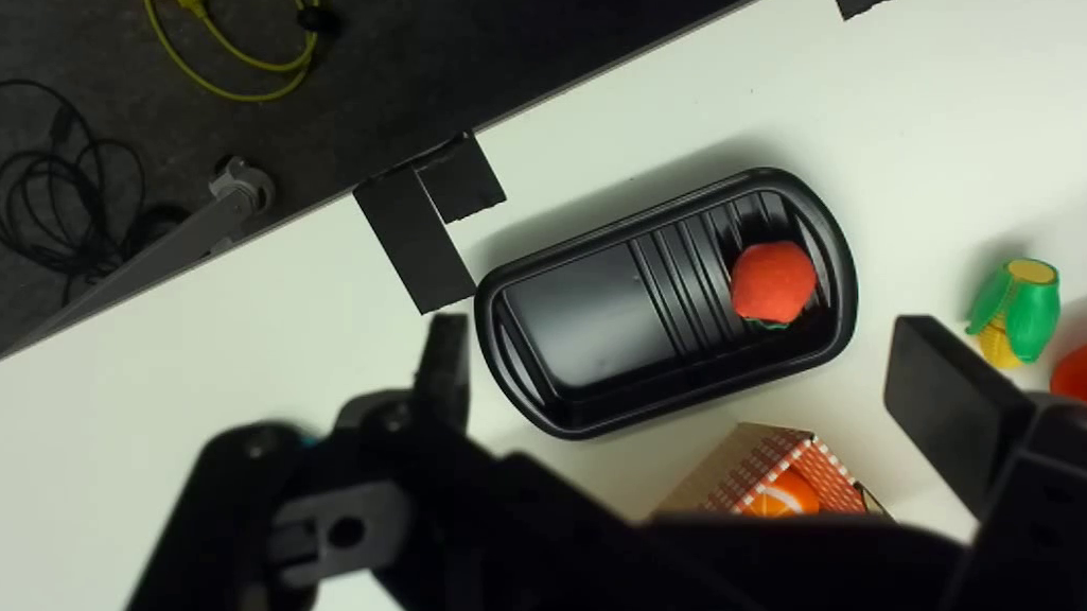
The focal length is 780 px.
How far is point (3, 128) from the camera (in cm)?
153.9
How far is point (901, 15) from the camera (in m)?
0.467
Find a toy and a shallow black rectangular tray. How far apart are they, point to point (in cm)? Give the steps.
Toy: at (1014, 312), depth ≈ 48.2 cm
Shallow black rectangular tray: at (618, 342), depth ≈ 58.3 cm
Offset in the image plane ≈ 23.5 cm
Depth offset = 58.3 - 48.2 = 10.1 cm
Total distance = sqrt(offset in the image plane^2 + depth offset^2) = sqrt(23.5^2 + 10.1^2) = 25.6 cm
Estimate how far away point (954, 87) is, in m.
0.479
